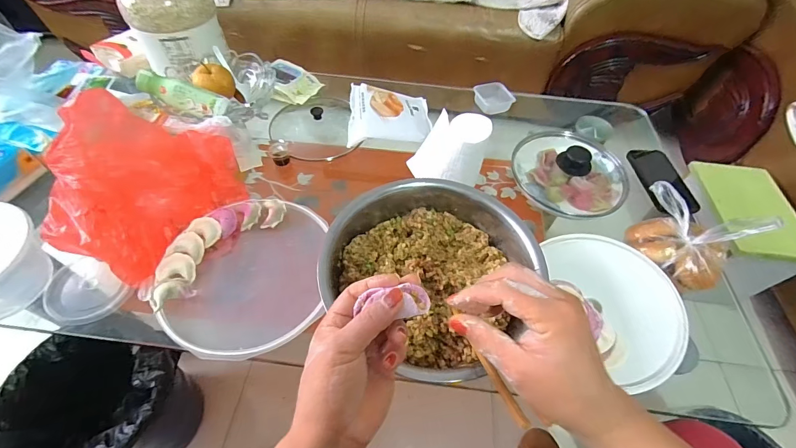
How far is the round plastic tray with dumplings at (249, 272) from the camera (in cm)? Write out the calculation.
Edge pixels: (171, 339), (328, 225)
True size ≈ 29.9 cm
Size in pixels = √((328 − 171)² + (339 − 225)²) = 194 px
Focal length ≈ 360 px
Depth = focal length × true size / size in pixels = 360 × 29.9 / 194 = 55.5 cm
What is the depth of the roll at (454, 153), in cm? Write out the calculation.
Edge pixels: (466, 112), (446, 179)
True size ≈ 12.5 cm
Size in pixels = √((466 − 446)² + (179 − 112)²) = 70 px
Depth = focal length × true size / size in pixels = 360 × 12.5 / 70 = 64.3 cm
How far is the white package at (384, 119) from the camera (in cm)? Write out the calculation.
Edge pixels: (347, 125), (432, 125)
True size ≈ 17.2 cm
Size in pixels = 432 − 347 = 85 px
Depth = focal length × true size / size in pixels = 360 × 17.2 / 85 = 72.8 cm
